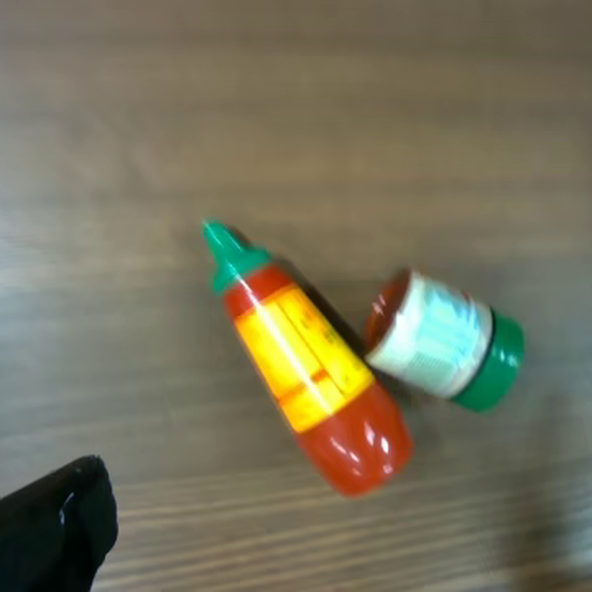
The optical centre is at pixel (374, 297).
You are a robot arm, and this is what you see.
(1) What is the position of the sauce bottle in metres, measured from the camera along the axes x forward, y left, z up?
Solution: (0.299, 0.038, -0.037)
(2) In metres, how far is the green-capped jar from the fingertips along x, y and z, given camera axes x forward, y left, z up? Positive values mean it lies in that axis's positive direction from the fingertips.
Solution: (0.212, -0.044, 0.008)
